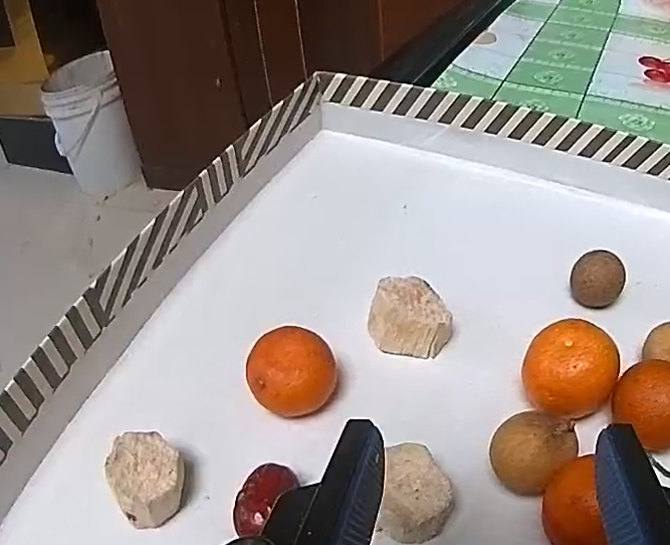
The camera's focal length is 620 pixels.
Question: Find the depth of the striped tray at pixel x=173, y=225. (in inches)
Answer: 10.0

Question: i need the depth for the point at x=548, y=497
(in inches)
Answer: 6.2

Question: How far away does the point at x=90, y=53 sit from the point where this was shot? (in inches)
Answer: 74.1

Question: From where the camera stands, is the point at x=460, y=83 or the point at x=353, y=544 closer?
Answer: point at x=353, y=544

Question: How much more distant from the viewpoint is the point at x=126, y=194 than the point at x=536, y=254? (in inches)
Answer: 61.5

Question: What depth would a depth sensor at the camera report for the point at x=511, y=117? (in inches)
Answer: 11.5

Question: How far would I have to move to get from the striped tray at pixel x=173, y=225 to the point at x=126, y=194 in a straight line? (in inches)
Answer: 66.5

